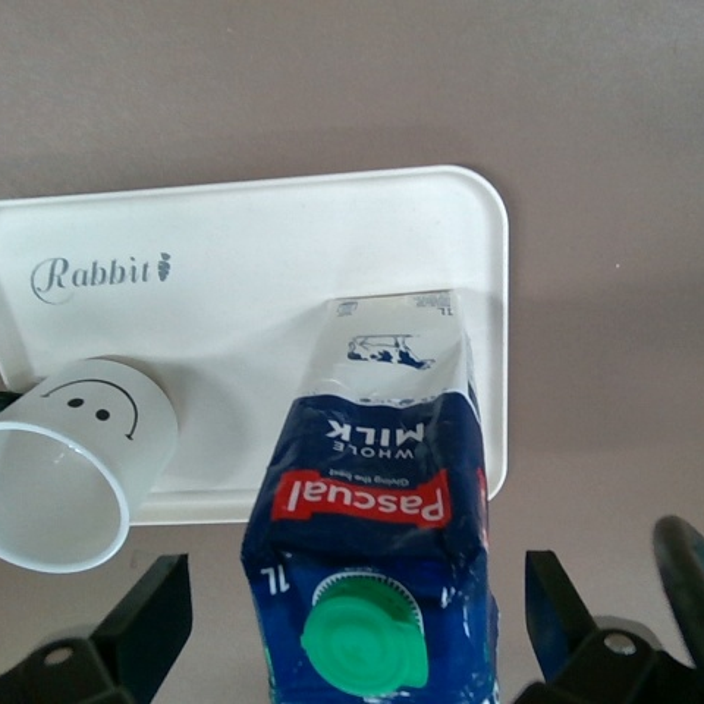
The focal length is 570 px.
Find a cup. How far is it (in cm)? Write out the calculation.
Location: (47, 470)
Opposite edges: (20, 397), (118, 548)
Apparent size = sqrt((118 - 20)**2 + (548 - 397)**2) = 180 px
Actual size ~ 9.4 cm
Distance = focal length * actual size / apparent size = 570 * 9.4 / 180 = 29.8 cm
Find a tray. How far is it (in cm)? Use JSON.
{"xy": [232, 250], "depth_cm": 31.6}
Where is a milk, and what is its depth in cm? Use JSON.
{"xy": [370, 558], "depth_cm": 15.5}
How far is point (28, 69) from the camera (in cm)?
28.4
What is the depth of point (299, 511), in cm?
16.9
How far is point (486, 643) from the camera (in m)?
0.162
